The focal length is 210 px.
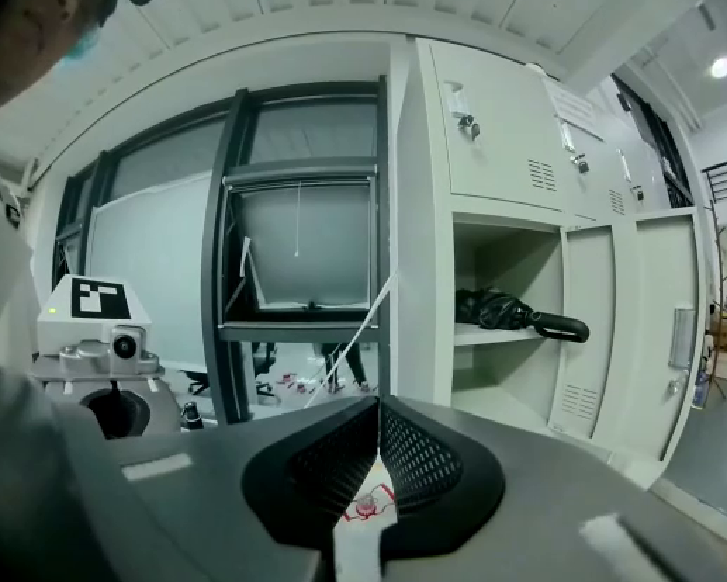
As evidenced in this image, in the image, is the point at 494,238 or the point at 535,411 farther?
the point at 494,238

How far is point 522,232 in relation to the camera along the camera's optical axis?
17.70 inches

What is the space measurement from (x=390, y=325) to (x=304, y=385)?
52.72 inches

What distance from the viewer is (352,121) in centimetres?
117.7

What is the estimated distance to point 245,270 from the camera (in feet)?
4.07

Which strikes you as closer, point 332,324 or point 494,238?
point 494,238

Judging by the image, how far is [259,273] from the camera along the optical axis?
1298 mm

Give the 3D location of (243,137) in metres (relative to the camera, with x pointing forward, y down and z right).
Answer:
(1.119, -0.984, -0.784)

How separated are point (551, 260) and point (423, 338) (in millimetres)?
327

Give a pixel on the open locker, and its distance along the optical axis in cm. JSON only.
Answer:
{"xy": [495, 406], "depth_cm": 43.6}

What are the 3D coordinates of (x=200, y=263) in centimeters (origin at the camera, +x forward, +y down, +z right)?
(103.9, -15.5, -90.7)

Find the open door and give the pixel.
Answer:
(630, 343)

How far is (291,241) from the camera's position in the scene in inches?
47.16

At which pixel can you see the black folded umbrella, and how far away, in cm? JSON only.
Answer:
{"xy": [511, 311], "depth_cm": 35.9}

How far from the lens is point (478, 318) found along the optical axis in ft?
1.39

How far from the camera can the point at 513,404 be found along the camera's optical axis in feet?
1.41

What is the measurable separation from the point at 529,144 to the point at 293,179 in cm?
103.5

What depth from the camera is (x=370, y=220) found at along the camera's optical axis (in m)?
1.03

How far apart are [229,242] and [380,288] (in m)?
0.88

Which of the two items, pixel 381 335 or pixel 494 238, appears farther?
pixel 381 335
